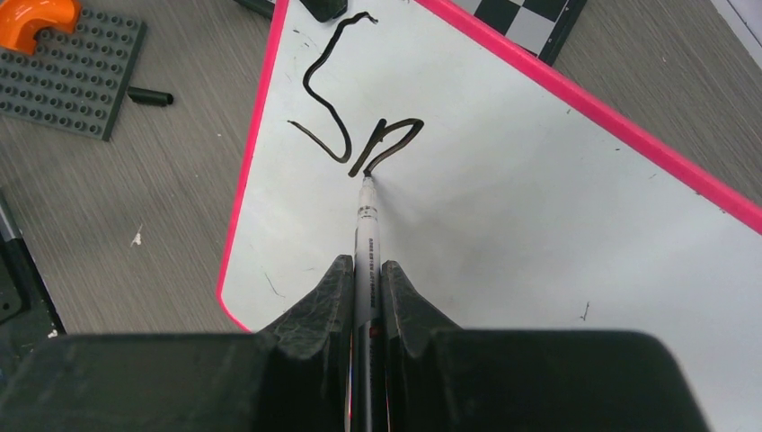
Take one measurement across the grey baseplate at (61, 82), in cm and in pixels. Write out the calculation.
Real size ≈ 10.5 cm
Opposite edges: (50, 126), (76, 25)
Size in pixels = sqrt((76 - 50)^2 + (126 - 25)^2) = 104 px
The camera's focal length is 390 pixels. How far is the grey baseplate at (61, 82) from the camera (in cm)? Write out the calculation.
Depth = focal length * real size / size in pixels = 390 * 10.5 / 104 = 39.4 cm
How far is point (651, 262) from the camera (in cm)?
13.9
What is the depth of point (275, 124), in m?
0.193
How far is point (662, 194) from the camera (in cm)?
12.6
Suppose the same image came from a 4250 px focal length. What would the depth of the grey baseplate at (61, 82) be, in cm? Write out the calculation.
Depth = focal length * real size / size in pixels = 4250 * 10.5 / 104 = 429.1 cm
